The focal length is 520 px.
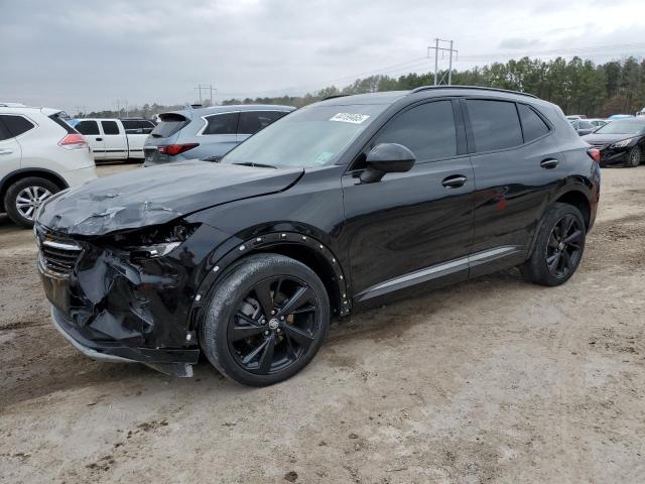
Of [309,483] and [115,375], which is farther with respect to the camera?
[115,375]

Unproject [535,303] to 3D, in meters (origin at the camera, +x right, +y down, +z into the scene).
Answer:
(1.82, 0.52, 4.40)

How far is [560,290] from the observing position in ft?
15.4

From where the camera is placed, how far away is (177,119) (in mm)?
8430

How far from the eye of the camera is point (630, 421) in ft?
8.86

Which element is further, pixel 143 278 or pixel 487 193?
pixel 487 193

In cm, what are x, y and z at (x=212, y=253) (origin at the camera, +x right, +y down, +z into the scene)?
(-58, 6, 269)

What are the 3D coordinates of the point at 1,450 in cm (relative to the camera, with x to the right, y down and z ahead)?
(-157, 102, 253)

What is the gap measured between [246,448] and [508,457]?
1.25m

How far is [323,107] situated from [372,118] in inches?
30.8

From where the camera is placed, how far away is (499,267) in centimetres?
421

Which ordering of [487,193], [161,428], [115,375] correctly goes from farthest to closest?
[487,193] → [115,375] → [161,428]

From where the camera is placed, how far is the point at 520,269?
15.6 feet

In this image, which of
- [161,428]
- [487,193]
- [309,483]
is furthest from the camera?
[487,193]

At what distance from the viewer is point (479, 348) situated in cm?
357

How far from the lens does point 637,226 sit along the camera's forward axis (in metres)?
7.37

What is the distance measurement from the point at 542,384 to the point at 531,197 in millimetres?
1732

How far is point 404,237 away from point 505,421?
4.28 feet

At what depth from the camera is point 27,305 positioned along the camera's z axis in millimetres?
4480

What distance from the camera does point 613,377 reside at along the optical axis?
3.16 m

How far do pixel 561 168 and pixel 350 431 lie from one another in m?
3.12

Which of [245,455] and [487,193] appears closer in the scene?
[245,455]

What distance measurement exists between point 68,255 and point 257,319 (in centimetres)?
110
